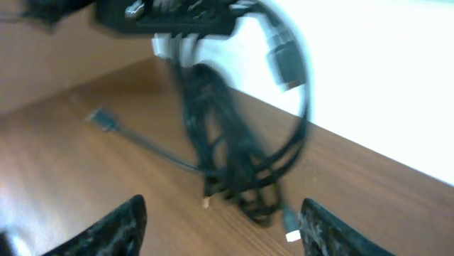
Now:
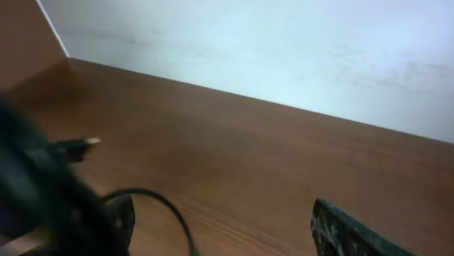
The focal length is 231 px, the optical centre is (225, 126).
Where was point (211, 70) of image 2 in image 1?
[284, 91]
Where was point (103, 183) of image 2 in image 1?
[165, 173]
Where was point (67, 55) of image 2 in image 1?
[155, 54]
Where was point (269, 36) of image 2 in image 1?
[356, 69]
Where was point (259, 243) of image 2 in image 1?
out of view
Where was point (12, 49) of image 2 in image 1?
[118, 41]
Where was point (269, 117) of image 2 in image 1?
[335, 151]
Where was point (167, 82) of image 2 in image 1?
[238, 93]
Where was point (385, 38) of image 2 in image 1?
out of view
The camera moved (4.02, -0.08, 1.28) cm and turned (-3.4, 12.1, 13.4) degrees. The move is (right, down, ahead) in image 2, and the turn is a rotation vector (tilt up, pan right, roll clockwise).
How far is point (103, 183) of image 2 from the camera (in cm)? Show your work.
Match in image 1: (165, 173)
Lens distortion: small
Corrected for the turn = (165, 173) rotated by (3.4, -12.1, -13.4) degrees = (123, 181)
Parallax in x = 123 - 103 = 20 px
Pixels from centre = 123 - 225 = -102 px
Depth = (focal length * move right - pixels from centre * move ahead) / parallax = (231 * 4.02 - (-102) * 1.28) / 20 = (928.62 - (-130.56)) / 20 = 1059.18 / 20 = 53.0 cm
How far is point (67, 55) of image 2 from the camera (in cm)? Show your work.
Match in image 1: (155, 54)
Lens distortion: small
Corrected for the turn = (155, 54) rotated by (3.4, -12.1, -13.4) degrees = (76, 57)
Parallax in x = 76 - 67 = 9 px, too small to triangulate
Estimated depth ≈ 99.1 cm
